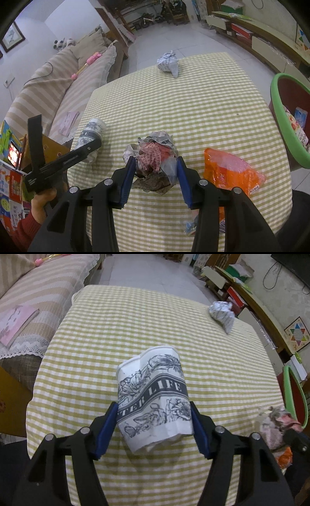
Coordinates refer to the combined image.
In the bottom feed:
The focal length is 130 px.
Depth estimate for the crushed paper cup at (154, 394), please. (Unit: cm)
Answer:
The crushed paper cup at (154, 394) sits about 9.6 centimetres away.
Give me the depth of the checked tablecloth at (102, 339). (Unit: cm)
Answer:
Estimated at 17.5 centimetres.
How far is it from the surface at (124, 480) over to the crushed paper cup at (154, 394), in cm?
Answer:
10.4 centimetres
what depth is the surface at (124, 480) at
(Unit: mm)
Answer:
It's roughly 110 millimetres from the lens.
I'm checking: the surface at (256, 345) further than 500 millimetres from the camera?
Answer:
No.
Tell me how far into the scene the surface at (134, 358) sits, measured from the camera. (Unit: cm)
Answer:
That's 12.7 centimetres.
